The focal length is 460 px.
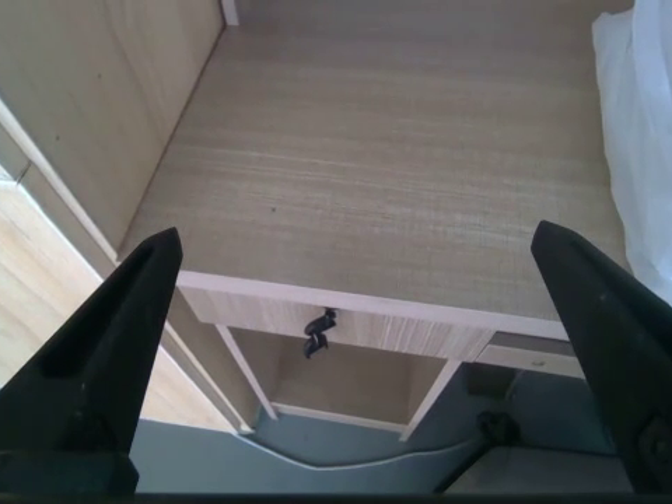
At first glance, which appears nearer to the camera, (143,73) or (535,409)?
(143,73)

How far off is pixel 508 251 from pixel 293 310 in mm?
181

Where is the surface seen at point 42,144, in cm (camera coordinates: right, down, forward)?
(-16.9, -6.2, 25.3)

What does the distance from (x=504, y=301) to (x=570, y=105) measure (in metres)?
0.22

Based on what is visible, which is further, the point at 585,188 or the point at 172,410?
the point at 172,410

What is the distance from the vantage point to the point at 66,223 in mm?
291

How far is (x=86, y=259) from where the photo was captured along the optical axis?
318 millimetres

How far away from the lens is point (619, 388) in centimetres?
9.4

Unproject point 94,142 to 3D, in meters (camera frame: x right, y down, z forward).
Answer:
(-0.165, -0.075, 0.301)

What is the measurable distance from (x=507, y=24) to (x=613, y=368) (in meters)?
0.49

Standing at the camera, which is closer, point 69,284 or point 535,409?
point 69,284

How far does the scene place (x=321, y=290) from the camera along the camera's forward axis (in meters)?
0.33

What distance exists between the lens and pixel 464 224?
361mm

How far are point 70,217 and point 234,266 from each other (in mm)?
116

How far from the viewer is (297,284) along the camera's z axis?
1.093 ft

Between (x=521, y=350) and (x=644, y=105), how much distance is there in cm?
21.0

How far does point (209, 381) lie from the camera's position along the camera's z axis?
0.61m

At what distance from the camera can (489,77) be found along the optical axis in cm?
45.2

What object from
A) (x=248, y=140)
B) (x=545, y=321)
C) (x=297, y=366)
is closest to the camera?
(x=545, y=321)

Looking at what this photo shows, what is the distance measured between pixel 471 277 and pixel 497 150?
0.13 metres

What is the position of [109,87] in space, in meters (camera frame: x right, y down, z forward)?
(-0.158, -0.115, 0.310)

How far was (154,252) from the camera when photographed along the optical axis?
0.11 m

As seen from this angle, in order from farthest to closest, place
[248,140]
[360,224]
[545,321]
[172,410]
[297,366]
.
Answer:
1. [297,366]
2. [172,410]
3. [248,140]
4. [360,224]
5. [545,321]
